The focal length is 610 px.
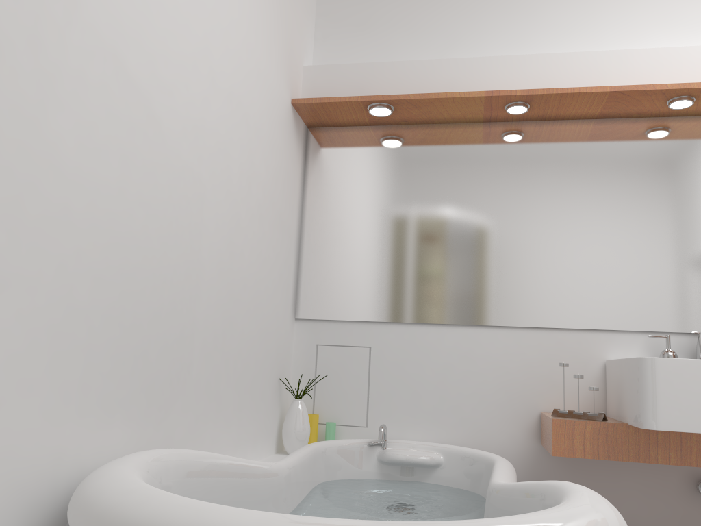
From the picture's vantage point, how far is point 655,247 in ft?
7.95

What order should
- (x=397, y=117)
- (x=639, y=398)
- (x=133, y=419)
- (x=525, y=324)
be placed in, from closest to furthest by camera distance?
(x=133, y=419) < (x=639, y=398) < (x=525, y=324) < (x=397, y=117)

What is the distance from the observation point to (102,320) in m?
1.29

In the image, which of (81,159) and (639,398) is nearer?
(81,159)

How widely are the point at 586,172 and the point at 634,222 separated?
28 centimetres

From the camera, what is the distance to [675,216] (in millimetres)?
2428

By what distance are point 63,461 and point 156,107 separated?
831mm

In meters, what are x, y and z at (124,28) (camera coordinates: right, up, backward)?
(-0.50, 0.52, -1.35)

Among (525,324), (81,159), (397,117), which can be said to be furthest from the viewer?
(397,117)

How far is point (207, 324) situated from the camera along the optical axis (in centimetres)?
179

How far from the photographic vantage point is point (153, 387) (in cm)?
150

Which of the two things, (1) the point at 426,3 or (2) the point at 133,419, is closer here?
(2) the point at 133,419

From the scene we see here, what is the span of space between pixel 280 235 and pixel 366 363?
0.66m

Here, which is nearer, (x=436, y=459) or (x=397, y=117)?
(x=436, y=459)

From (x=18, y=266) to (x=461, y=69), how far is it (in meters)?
2.03

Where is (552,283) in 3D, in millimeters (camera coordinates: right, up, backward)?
(825, -82, -2476)

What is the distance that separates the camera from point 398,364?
255 cm

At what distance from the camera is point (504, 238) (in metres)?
2.55

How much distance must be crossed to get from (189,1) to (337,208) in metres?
1.22

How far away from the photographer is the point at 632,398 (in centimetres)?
197

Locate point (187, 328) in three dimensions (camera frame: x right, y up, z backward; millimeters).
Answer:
(-448, -179, -1666)

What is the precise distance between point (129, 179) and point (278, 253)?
1.08m

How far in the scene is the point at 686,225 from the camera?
242 centimetres
